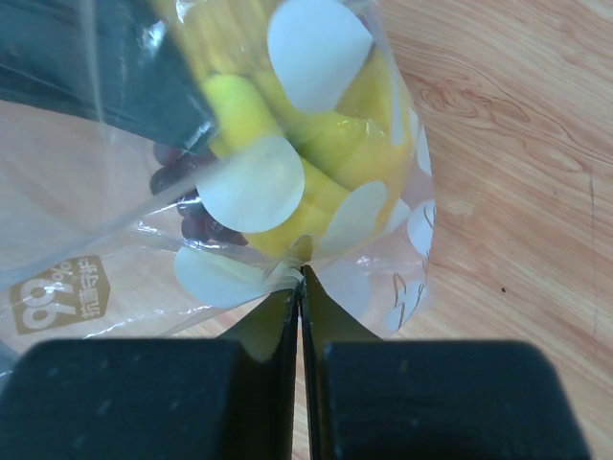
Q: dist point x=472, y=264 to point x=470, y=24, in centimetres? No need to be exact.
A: 19 centimetres.
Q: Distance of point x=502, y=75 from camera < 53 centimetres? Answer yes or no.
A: Yes.
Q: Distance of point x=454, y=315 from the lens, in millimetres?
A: 271 millimetres.
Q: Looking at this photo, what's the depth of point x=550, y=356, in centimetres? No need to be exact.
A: 26 centimetres.
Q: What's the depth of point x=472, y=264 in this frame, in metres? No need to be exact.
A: 0.27 metres.
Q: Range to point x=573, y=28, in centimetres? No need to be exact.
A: 27 centimetres.
